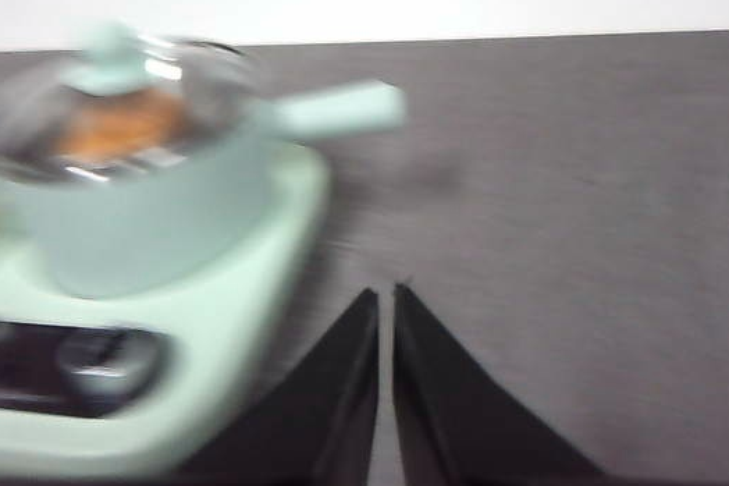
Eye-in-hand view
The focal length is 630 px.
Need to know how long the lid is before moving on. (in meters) 0.15 m
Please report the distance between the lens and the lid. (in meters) 0.35 m
